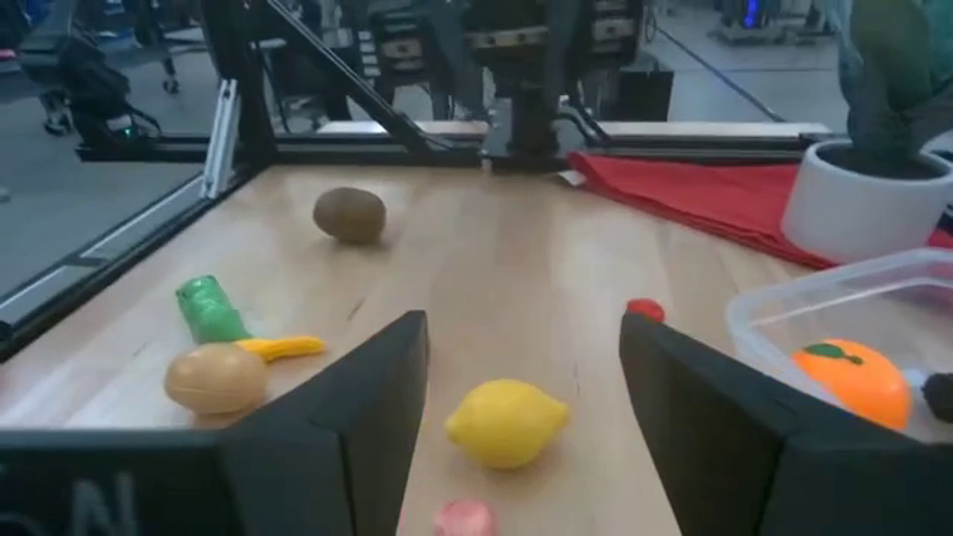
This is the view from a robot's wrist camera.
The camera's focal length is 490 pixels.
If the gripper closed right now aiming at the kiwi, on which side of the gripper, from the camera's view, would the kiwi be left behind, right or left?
Left.
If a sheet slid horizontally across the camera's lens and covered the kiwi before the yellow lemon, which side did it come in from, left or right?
Left.
